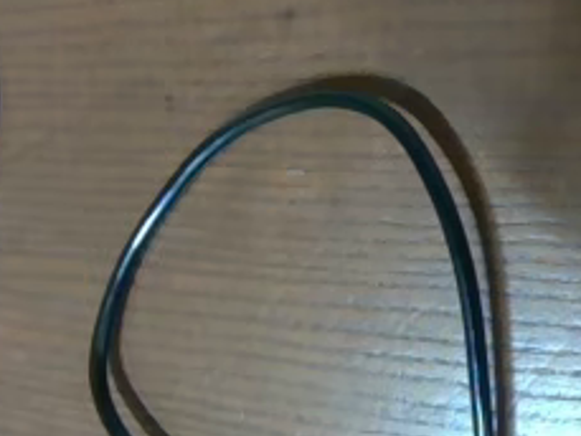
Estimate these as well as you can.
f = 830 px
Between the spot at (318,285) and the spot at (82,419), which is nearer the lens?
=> In the depth comparison of the spot at (82,419) and the spot at (318,285), the closer one is the spot at (318,285).
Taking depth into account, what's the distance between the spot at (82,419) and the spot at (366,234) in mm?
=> The distance from the spot at (82,419) to the spot at (366,234) is 97 millimeters.
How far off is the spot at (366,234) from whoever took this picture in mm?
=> The estimated depth of the spot at (366,234) from the camera is 184 millimeters.
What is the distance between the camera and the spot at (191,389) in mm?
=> From the viewpoint of this photo, the spot at (191,389) is 212 millimeters away.
